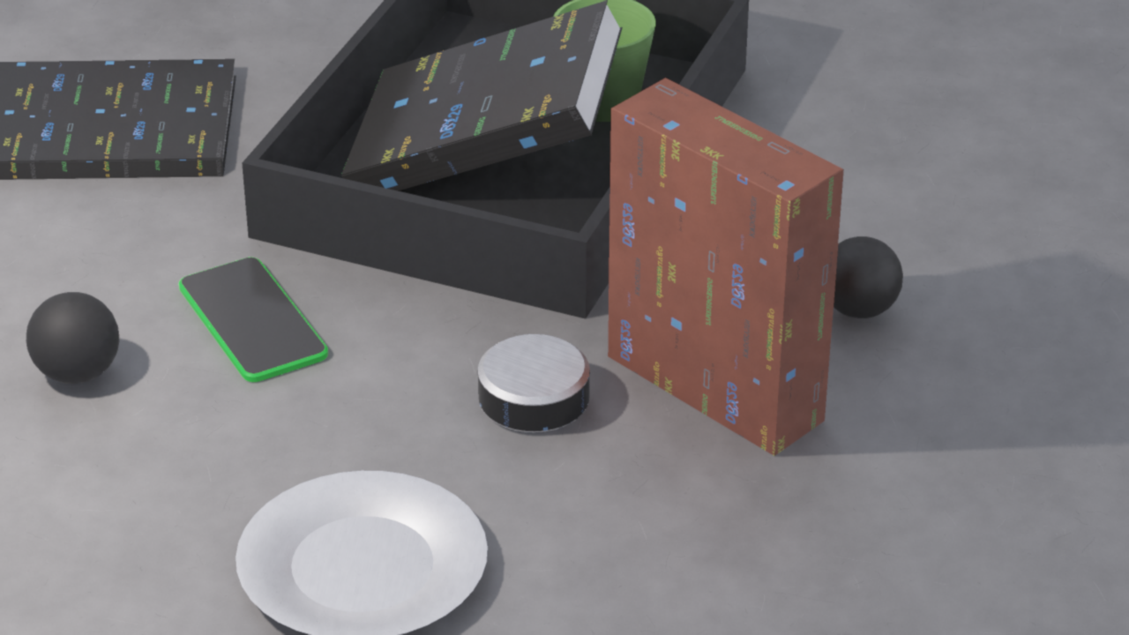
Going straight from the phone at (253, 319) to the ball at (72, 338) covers 0.5 ft.
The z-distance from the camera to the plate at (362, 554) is 6.4 ft.
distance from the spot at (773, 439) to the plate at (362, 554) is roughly 1.1 ft
